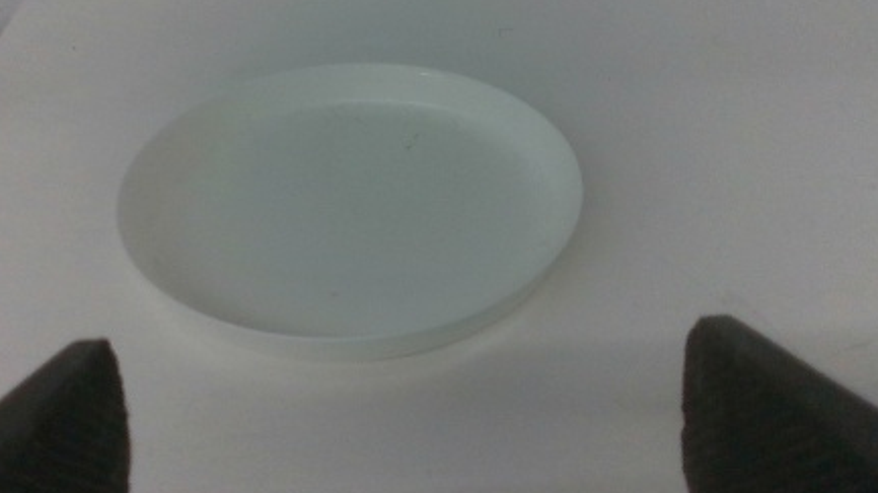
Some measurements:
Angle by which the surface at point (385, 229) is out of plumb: 90°
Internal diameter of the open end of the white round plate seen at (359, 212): 178 millimetres
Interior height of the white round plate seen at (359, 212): 16 millimetres
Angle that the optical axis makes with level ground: 39°
